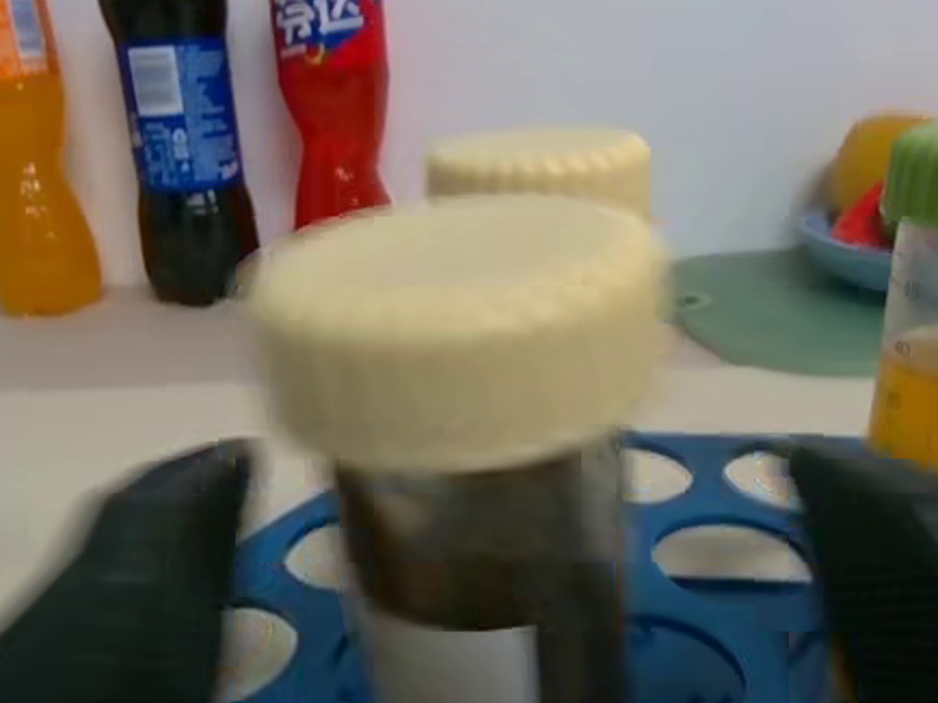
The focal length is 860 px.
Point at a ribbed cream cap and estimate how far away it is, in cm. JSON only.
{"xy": [459, 334], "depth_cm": 5.8}
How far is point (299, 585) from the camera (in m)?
0.153
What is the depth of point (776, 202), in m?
0.518
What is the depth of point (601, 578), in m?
0.077
